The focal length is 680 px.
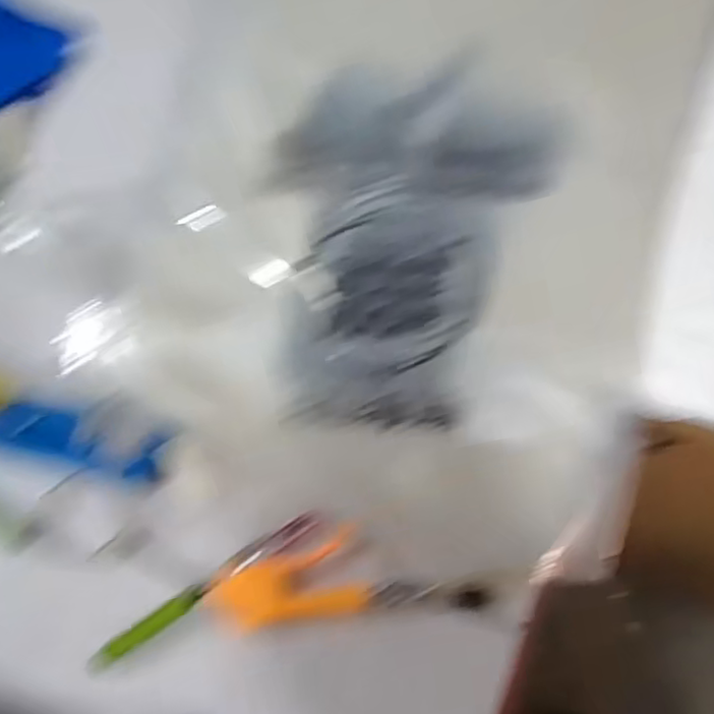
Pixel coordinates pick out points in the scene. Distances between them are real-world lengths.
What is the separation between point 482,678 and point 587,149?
1.886ft

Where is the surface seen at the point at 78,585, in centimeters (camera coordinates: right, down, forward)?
(-25.1, 21.5, 63.5)

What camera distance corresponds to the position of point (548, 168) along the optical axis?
2.524 feet

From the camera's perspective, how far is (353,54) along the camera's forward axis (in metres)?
0.864

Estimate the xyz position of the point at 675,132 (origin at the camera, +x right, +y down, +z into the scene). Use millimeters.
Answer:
(352, -236, 757)

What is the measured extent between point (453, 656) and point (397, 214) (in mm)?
458

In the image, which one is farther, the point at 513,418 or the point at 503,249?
the point at 503,249

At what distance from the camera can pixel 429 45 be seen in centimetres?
86.6

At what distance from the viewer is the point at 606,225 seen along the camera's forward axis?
0.727 m

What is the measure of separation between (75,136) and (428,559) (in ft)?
2.061

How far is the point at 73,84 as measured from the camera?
2.972 ft

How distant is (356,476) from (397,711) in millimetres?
218

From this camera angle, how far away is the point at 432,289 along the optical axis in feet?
2.340

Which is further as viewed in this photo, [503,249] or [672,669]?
[672,669]

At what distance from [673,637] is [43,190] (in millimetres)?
1228

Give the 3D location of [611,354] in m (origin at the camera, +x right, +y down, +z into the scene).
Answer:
(0.260, 0.001, 0.670)

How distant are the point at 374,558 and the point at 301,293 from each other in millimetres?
285

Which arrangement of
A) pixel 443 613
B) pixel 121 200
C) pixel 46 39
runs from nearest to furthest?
1. pixel 443 613
2. pixel 121 200
3. pixel 46 39

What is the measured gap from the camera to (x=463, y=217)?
743 mm

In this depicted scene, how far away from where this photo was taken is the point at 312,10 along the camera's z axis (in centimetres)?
86.6

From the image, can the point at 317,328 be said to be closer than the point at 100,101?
Yes

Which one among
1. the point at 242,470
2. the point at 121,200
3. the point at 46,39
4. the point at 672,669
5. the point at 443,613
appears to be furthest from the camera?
the point at 672,669

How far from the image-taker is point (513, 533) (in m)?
0.605
